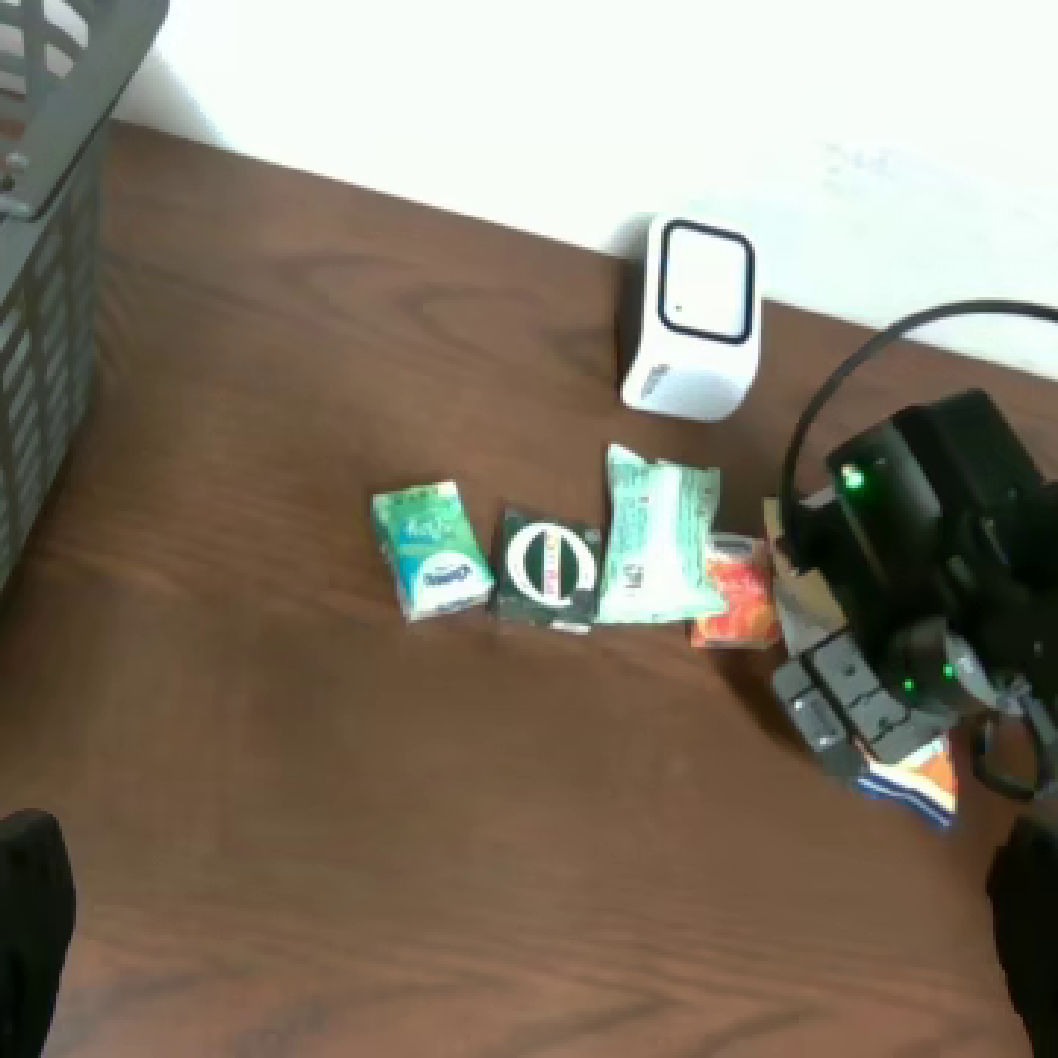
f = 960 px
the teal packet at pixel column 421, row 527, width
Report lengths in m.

0.052

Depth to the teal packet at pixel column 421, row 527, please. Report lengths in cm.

55.7

